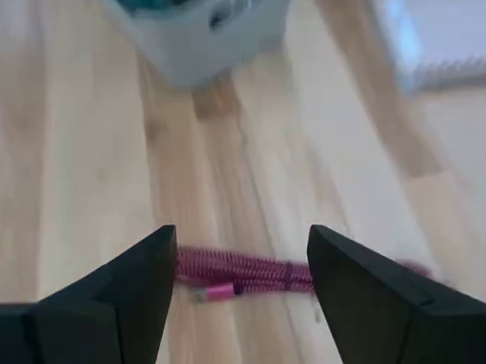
Prompt: In 3D, how far are the fingertips from the white notebook? Report lengths in cm.
Response: 28.4

